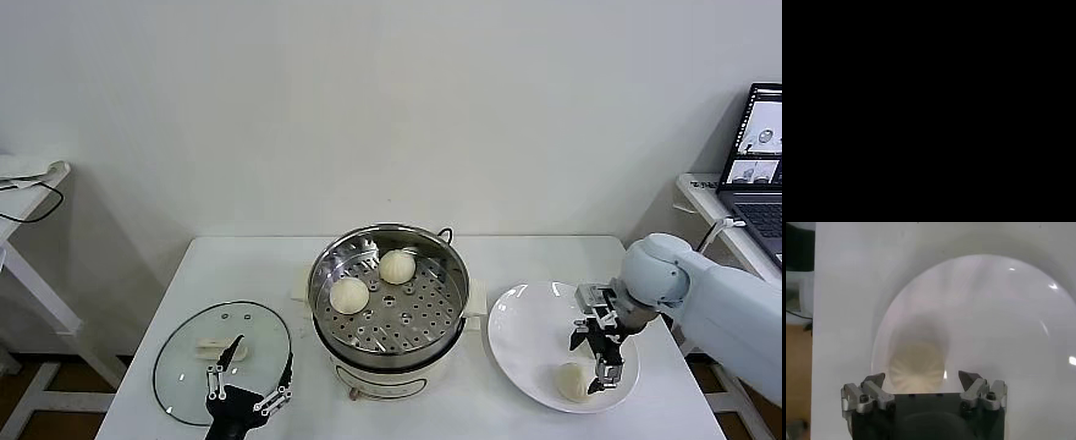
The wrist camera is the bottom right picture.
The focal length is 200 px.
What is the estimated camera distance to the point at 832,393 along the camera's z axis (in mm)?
290

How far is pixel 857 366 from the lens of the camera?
0.29 meters

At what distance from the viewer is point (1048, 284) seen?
292mm

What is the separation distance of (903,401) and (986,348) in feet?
0.61

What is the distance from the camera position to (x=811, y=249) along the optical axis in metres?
0.75

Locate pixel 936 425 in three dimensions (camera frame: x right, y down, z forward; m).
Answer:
(0.003, 0.060, 0.123)

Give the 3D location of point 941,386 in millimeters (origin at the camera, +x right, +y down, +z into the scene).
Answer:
(16, 84, 298)

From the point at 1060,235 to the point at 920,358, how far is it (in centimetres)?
29.1

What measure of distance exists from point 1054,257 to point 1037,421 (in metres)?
0.26

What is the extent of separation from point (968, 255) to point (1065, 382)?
0.798 feet

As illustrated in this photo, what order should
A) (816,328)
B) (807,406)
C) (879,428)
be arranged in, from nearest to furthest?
(879,428) → (816,328) → (807,406)

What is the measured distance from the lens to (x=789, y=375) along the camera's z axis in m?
1.00

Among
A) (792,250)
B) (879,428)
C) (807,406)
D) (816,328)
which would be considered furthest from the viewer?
(807,406)

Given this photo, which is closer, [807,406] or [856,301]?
[856,301]

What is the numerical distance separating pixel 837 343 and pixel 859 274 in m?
0.11

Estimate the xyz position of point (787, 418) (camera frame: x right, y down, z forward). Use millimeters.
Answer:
(-787, 477, 994)

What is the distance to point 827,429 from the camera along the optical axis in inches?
11.35

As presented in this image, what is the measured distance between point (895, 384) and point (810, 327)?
80.0cm

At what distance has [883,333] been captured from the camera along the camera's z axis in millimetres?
275

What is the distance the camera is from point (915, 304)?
28.5 centimetres

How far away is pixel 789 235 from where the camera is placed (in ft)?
2.26

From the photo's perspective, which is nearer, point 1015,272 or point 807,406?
point 1015,272

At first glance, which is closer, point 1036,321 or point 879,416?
point 879,416
